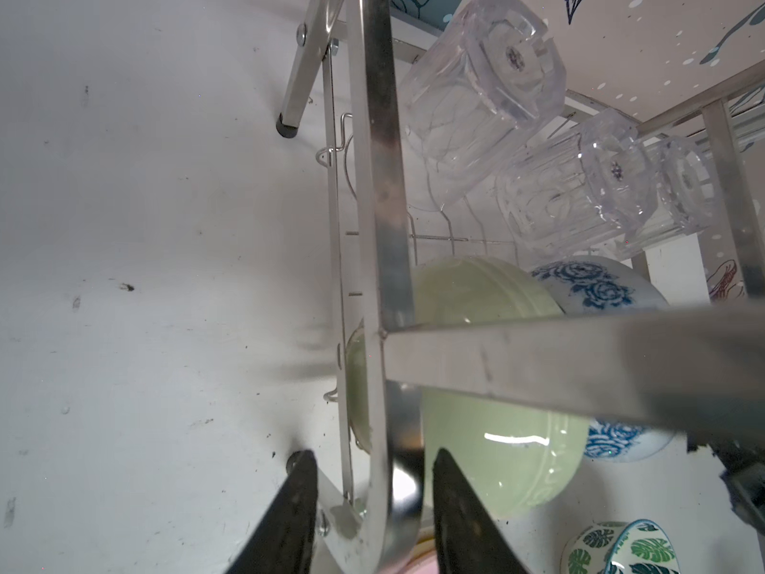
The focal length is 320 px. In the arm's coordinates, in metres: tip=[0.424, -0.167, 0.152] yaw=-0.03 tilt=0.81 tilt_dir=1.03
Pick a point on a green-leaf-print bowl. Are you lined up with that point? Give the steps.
Green-leaf-print bowl: pixel (635, 541)
Going straight down, the gripper lands at: (371, 466)
Offset right in the image: about 0.332 m
Offset up in the image: about -0.131 m
Image right, in the arm's axes = (cos(yaw), sin(yaw)) = (cos(-0.03), sin(-0.03)) = (1.000, -0.030)
Image up, in the arm's axes = (-sin(yaw), cos(yaw)) = (0.030, 1.000)
Move = offset right * image right + offset up * image up = 0.332 * (1.000, -0.030) + (-0.131) * (0.030, 1.000) = (0.328, -0.141) m
Goal = tip + move = (0.424, -0.167) + (0.328, -0.141) = (0.752, -0.308) m
Length of the move = sqrt(0.328^2 + (-0.141)^2) = 0.357 m
Lined up (within 0.02 m)? 0.357 >= 0.02, so no
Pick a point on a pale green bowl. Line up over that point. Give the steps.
Pale green bowl: pixel (514, 447)
Going straight down, the gripper lands at: (371, 466)
Offset right in the image: about 0.051 m
Offset up in the image: about 0.001 m
Image right, in the arm's axes = (cos(yaw), sin(yaw)) = (cos(-0.03), sin(-0.03)) = (1.000, -0.030)
Image up, in the arm's axes = (-sin(yaw), cos(yaw)) = (0.030, 1.000)
Move = offset right * image right + offset up * image up = 0.051 * (1.000, -0.030) + 0.001 * (0.030, 1.000) = (0.051, -0.001) m
Goal = tip + move = (0.424, -0.167) + (0.051, -0.001) = (0.475, -0.168) m
Length of the move = sqrt(0.051^2 + (-0.001)^2) = 0.051 m
Lined up before moving (within 0.02 m)? 0.051 >= 0.02, so no
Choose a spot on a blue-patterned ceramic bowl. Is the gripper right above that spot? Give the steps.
Blue-patterned ceramic bowl: pixel (590, 283)
Going straight down, the gripper lands at: (371, 466)
Offset right in the image: about 0.136 m
Offset up in the image: about 0.064 m
Image right, in the arm's axes = (cos(yaw), sin(yaw)) = (cos(-0.03), sin(-0.03)) = (1.000, -0.030)
Image up, in the arm's axes = (-sin(yaw), cos(yaw)) = (0.030, 1.000)
Move = offset right * image right + offset up * image up = 0.136 * (1.000, -0.030) + 0.064 * (0.030, 1.000) = (0.138, 0.060) m
Goal = tip + move = (0.424, -0.167) + (0.138, 0.060) = (0.562, -0.107) m
Length of the move = sqrt(0.138^2 + 0.060^2) = 0.150 m
Lined up (within 0.02 m)? 0.150 >= 0.02, so no
